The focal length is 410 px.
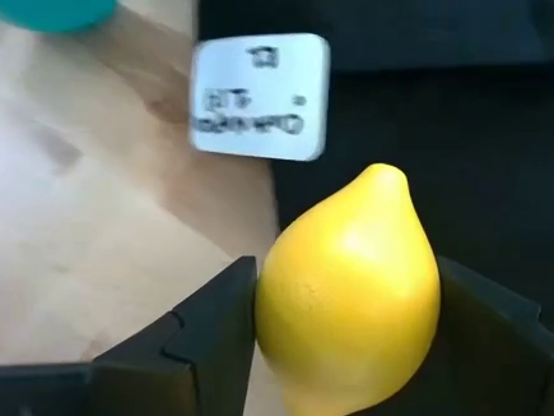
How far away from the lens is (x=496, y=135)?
4.54 inches

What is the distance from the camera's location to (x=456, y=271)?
9.1cm

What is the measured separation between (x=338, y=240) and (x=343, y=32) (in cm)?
6.6

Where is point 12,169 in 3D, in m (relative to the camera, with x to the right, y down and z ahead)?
(-0.097, -0.014, 0.162)

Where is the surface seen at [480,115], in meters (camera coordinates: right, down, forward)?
(0.059, -0.027, 0.115)

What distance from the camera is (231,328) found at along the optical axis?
8.2 centimetres

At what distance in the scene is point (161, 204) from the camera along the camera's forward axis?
0.493ft

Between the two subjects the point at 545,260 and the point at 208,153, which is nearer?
the point at 545,260

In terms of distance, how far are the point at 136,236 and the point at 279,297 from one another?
78 mm

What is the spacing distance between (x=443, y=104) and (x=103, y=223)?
0.120 meters

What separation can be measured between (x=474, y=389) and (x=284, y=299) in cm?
4.2

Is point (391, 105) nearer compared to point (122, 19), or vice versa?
point (391, 105)

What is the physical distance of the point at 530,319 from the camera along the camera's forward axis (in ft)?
0.221

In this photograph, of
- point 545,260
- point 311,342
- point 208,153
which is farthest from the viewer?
point 208,153

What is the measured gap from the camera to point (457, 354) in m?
0.086

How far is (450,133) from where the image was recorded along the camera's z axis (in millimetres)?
117

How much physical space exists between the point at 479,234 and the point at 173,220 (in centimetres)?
10.0

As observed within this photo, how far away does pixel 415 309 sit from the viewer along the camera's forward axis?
0.276ft

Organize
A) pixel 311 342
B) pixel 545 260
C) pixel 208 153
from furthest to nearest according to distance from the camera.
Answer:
pixel 208 153, pixel 545 260, pixel 311 342

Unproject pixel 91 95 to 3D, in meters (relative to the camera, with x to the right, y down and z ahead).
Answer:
(-0.069, -0.042, 0.162)

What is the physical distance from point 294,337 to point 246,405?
0.060m

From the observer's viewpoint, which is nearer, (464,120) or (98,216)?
(464,120)

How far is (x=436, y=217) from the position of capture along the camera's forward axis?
0.395 ft
